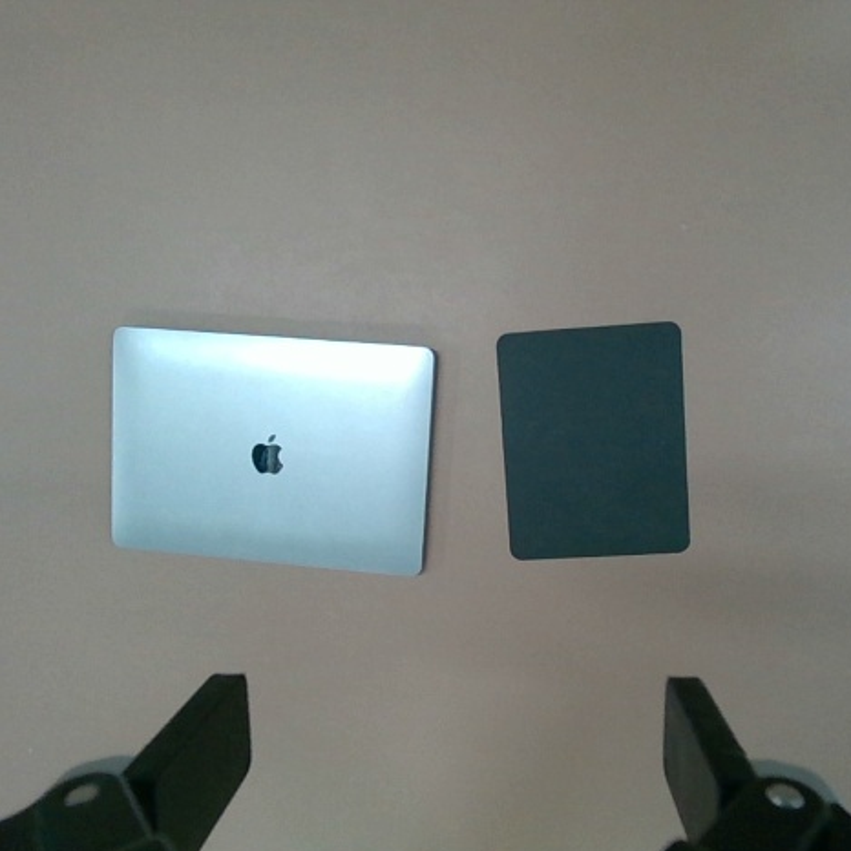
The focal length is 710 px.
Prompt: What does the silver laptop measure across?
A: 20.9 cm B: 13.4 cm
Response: A

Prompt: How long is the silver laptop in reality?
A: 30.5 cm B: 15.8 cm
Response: A

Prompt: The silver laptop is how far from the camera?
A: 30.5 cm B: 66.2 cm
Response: B

